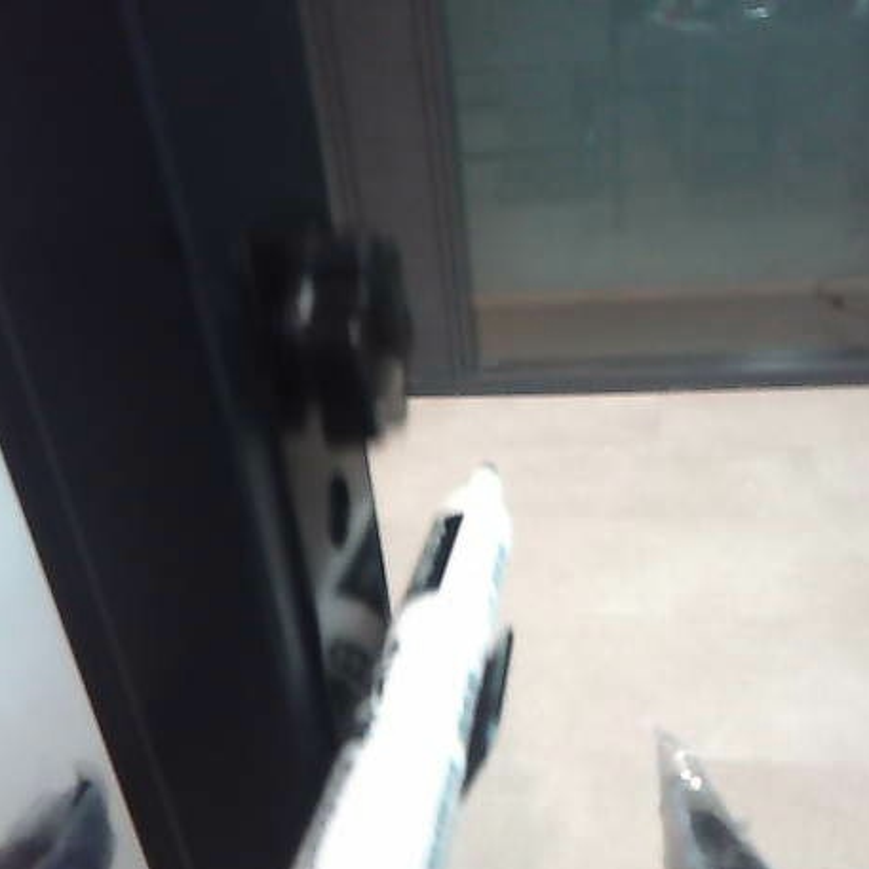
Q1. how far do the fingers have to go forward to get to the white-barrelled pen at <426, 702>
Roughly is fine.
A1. roughly 1 centimeter

